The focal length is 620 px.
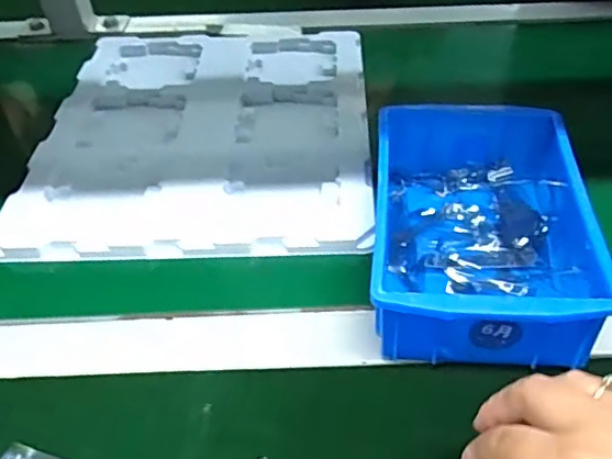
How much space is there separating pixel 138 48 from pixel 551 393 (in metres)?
0.58

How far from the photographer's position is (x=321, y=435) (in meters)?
0.33

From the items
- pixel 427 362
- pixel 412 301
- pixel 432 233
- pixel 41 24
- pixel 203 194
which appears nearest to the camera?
pixel 412 301

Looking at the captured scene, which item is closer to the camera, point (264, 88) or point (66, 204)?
point (66, 204)

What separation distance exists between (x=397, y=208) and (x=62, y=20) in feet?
1.60

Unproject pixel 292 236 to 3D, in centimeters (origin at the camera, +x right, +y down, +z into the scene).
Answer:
(-0.9, 0.5, 44.5)

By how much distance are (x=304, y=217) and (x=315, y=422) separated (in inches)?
6.58

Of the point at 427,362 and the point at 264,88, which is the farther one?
the point at 264,88

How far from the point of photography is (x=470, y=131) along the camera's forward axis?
0.47 m

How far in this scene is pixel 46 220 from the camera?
47.6 centimetres

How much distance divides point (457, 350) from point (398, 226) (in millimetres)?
115

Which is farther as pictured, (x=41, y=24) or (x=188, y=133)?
(x=41, y=24)

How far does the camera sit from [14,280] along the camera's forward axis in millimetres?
466

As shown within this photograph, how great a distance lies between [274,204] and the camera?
477 millimetres

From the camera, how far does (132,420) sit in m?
0.35

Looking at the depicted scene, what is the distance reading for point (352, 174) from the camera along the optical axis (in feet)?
1.59

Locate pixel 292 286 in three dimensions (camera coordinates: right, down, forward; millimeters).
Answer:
(-10, 44, 489)

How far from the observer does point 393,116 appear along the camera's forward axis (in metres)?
0.47

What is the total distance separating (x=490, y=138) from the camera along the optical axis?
1.557 ft

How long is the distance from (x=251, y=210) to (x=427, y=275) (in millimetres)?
145

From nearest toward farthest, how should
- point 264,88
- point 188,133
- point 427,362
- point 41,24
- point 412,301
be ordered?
point 412,301
point 427,362
point 188,133
point 264,88
point 41,24

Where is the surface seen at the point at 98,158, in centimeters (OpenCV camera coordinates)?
(-17.7, -6.0, 53.8)

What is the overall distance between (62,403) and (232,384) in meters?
0.10
